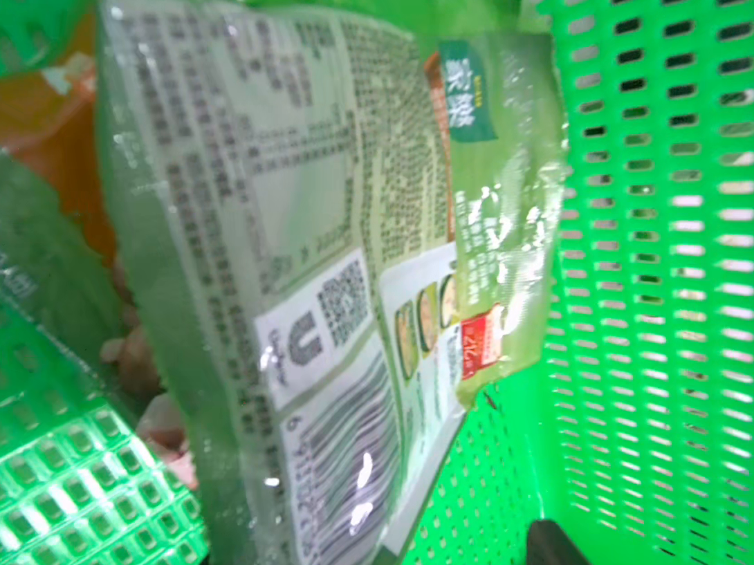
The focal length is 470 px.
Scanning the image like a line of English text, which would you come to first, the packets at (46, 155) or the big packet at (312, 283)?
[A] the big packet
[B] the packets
[B]
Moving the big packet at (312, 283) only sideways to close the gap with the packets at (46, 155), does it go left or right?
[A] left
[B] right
[A]
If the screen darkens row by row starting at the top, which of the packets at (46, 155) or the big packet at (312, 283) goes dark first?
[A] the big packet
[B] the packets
[B]
